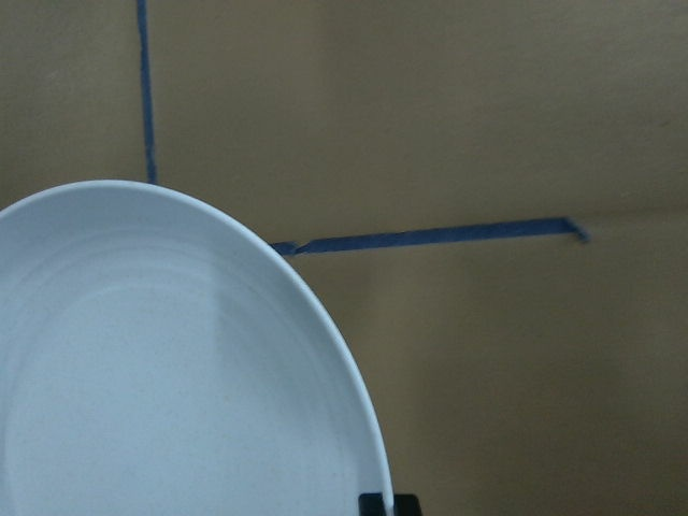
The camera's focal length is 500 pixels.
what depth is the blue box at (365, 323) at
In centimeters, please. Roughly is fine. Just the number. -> no blue box in this image
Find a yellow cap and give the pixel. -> not in view
How far back from the lens is the blue plate at (162, 376) in centimeters? Roughly is fine. Just the number. -> 19
